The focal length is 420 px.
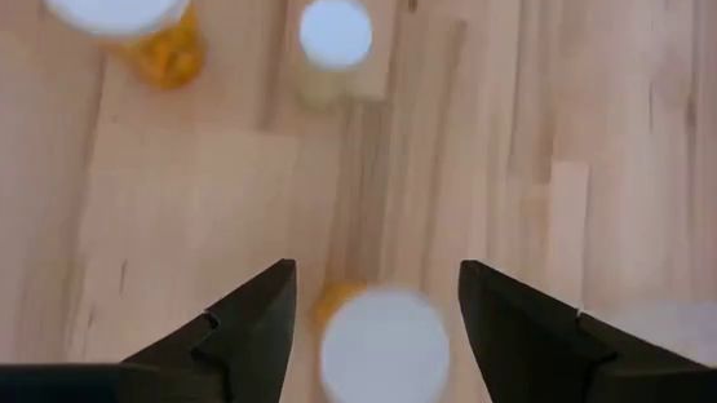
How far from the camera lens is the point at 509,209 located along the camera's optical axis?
0.746 feet

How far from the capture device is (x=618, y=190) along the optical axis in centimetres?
24.1

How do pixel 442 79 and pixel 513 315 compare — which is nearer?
pixel 513 315

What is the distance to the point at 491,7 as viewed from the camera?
0.775 ft

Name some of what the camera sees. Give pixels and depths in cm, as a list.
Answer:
- white-capped bottle (384, 358): 14.1 cm

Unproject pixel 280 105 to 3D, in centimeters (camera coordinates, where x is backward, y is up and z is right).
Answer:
(-20.8, 4.8, -3.9)

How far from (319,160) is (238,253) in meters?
0.060

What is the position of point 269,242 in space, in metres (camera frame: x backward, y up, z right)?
(-0.201, -0.020, -0.043)

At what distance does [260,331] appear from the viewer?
72 millimetres

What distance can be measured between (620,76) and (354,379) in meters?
0.231

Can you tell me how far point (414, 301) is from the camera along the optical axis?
0.474ft

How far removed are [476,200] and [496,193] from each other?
13 mm

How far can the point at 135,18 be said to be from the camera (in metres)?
0.135

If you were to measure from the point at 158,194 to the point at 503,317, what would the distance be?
0.167 metres

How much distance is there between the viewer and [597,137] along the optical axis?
24.2cm

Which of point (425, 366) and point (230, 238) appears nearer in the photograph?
point (425, 366)

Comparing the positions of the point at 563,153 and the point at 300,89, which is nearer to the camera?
the point at 300,89

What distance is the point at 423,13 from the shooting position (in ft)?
0.747
